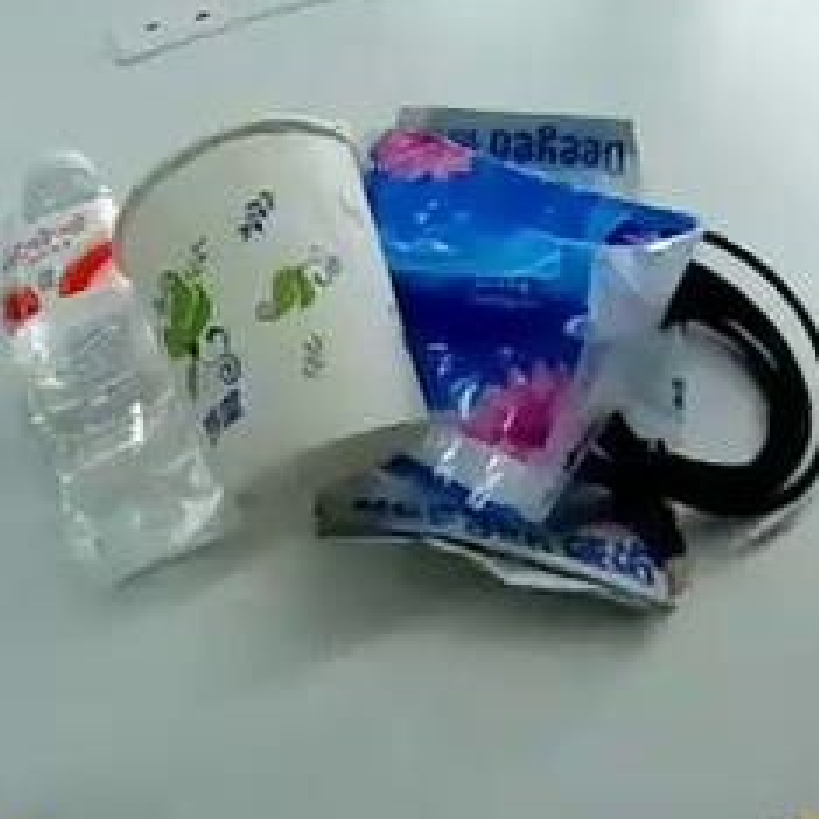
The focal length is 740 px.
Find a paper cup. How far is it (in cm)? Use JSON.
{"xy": [246, 239], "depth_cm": 15.6}
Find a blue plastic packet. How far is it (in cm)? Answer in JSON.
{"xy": [537, 285], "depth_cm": 17.4}
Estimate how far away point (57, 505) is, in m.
0.227
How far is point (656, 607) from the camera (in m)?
0.204
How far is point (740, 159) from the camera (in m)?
0.309
